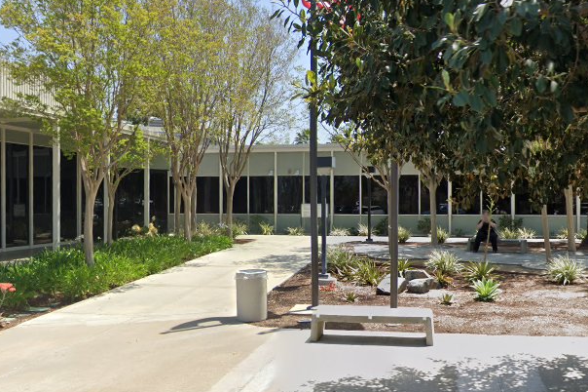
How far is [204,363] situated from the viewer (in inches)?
306

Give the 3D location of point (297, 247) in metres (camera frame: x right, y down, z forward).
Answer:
(0.13, 1.82, 23.16)

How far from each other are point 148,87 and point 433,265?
24.8 ft

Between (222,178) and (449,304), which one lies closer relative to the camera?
(449,304)

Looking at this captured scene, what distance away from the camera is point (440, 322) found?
10018 mm

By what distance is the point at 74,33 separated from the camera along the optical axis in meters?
12.9

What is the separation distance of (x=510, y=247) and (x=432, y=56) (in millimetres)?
18335

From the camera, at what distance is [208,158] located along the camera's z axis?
31426 mm

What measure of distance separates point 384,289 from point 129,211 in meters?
13.8

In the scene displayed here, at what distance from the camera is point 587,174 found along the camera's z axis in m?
7.54

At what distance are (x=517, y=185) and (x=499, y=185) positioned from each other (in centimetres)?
72

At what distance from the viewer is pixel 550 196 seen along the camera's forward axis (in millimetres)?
12078

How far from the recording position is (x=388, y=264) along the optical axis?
16402 millimetres

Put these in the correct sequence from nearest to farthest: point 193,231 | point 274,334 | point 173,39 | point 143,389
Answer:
point 143,389 → point 274,334 → point 173,39 → point 193,231

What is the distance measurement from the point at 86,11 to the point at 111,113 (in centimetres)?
210

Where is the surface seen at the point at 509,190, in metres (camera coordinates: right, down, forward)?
(4.37, -0.11, 12.99)

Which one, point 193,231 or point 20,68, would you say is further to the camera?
point 193,231

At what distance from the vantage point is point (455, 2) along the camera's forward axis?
471 cm

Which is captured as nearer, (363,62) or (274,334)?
(363,62)

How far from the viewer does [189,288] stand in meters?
13.6

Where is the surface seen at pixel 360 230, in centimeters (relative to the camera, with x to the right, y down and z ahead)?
(297, 153, 2872)

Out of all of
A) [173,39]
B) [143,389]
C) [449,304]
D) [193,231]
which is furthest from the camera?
[193,231]

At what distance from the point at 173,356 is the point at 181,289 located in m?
5.46
